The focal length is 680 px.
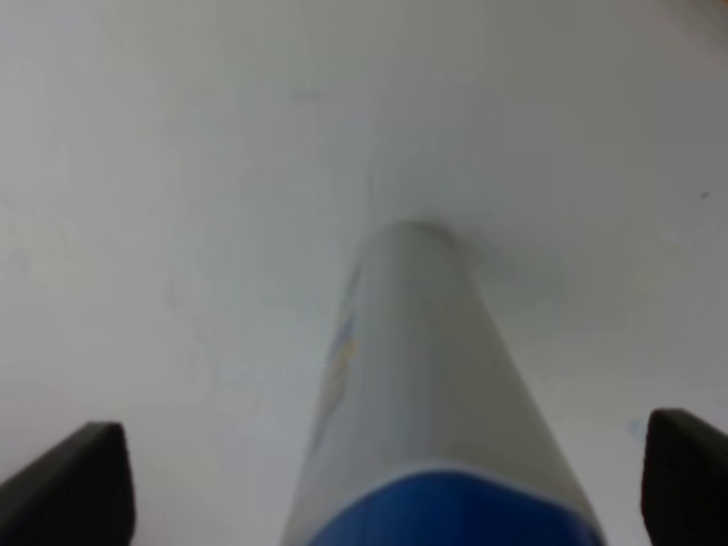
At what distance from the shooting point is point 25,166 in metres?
0.21

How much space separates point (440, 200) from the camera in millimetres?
209

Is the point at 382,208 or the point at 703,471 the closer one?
the point at 703,471

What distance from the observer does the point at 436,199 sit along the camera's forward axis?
20.9 centimetres

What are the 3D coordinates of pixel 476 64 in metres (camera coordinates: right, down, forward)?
(0.033, -0.062, 0.201)

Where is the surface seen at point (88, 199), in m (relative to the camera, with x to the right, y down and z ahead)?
(-0.082, -0.023, 0.208)

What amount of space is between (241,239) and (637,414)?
5.47 inches

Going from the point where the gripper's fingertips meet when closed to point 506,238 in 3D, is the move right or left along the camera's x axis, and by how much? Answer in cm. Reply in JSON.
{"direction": "right", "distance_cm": 4.0}

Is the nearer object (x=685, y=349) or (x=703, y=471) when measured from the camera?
(x=703, y=471)

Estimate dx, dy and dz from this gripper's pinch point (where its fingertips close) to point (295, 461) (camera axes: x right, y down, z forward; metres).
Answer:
(-0.026, 0.030, 0.106)

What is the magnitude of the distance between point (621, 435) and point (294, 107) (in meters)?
0.15

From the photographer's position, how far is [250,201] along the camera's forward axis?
0.21m

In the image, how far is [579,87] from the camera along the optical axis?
203 millimetres

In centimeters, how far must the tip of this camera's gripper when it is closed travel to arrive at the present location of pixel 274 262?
10.5

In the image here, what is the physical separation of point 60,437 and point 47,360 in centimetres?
2.7

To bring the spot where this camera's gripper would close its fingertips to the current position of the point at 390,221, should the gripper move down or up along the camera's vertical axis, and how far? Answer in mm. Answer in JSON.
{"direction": "up", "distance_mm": 48}

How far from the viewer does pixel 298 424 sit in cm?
22.4

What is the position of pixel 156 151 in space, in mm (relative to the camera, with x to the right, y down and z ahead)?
(-61, -37, 205)

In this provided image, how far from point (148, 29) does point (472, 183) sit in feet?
0.34

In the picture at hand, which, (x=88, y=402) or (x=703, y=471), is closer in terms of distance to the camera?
(x=703, y=471)

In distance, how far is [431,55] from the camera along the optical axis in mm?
200

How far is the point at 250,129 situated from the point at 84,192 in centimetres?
5.4

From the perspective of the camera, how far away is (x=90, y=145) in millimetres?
205

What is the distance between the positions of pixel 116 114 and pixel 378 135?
77mm

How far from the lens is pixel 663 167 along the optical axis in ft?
0.68
